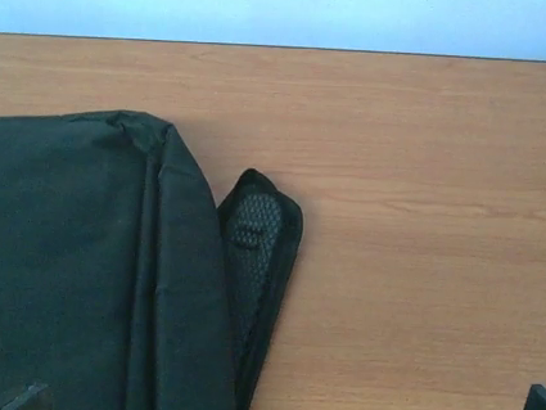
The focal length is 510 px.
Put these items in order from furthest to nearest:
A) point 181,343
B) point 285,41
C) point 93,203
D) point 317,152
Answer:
1. point 285,41
2. point 317,152
3. point 93,203
4. point 181,343

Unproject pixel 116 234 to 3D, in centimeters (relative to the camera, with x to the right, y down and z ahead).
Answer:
(-10.3, 2.0, 33.3)

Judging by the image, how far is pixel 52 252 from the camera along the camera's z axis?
0.321 meters

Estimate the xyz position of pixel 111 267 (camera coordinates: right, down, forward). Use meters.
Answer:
(-0.103, 0.040, 0.320)

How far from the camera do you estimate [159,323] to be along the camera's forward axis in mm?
279

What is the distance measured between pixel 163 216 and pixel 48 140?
0.367 ft

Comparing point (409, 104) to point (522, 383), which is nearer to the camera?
point (522, 383)

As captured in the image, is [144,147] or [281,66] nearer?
[144,147]

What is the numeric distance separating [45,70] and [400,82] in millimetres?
359

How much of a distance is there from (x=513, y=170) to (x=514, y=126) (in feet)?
0.180

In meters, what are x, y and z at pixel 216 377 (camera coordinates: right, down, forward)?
(-0.031, 0.095, 0.272)

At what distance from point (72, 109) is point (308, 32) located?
0.832 feet

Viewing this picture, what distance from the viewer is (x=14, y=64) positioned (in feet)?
1.746

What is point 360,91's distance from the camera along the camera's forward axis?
492 millimetres

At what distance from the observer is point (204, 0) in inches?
20.92

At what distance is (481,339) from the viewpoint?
332 millimetres

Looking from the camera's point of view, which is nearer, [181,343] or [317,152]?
[181,343]

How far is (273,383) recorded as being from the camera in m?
0.318

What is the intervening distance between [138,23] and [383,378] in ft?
1.476

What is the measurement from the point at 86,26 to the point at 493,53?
0.443 metres

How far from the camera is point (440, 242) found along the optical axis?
382 mm

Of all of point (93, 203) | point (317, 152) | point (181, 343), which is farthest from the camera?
point (317, 152)

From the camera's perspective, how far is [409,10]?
51.1cm
